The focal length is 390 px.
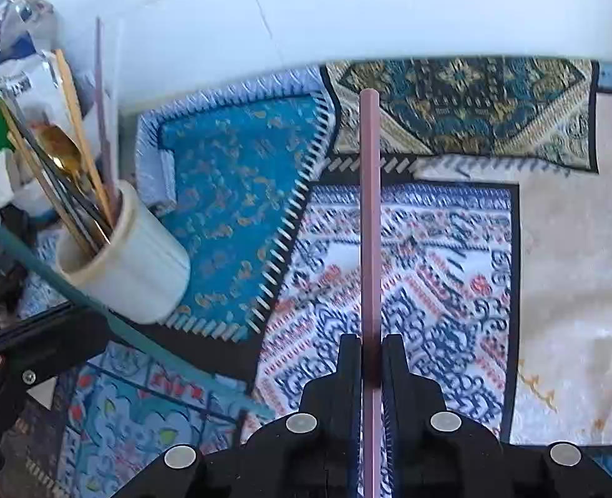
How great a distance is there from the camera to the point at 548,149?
273 millimetres

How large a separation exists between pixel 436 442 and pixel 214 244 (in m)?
0.289

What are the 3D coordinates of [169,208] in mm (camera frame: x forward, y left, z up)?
(378, 142, 41)

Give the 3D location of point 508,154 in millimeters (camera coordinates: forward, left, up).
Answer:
(280, -166, 80)

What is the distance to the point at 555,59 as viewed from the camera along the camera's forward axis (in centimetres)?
23.7

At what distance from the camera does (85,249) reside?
0.287 metres

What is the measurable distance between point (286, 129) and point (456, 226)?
0.205m

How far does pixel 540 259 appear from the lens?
230mm

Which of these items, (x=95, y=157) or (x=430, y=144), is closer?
(x=430, y=144)

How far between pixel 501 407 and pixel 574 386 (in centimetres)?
5.0

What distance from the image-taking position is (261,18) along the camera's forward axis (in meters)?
0.306

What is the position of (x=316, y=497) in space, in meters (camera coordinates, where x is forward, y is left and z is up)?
(0.066, 0.000, -0.050)

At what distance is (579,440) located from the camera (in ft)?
0.538

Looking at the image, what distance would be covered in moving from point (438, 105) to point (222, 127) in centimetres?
23.9

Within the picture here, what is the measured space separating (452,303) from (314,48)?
0.833 feet

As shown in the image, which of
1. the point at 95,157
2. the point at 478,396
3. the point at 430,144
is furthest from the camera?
the point at 95,157

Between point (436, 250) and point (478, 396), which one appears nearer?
point (478, 396)

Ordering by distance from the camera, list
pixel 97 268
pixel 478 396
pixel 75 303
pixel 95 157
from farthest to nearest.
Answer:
pixel 95 157, pixel 97 268, pixel 478 396, pixel 75 303

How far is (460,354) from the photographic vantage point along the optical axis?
0.715 ft

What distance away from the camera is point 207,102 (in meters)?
0.381

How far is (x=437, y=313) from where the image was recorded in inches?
9.40

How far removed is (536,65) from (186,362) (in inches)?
14.50
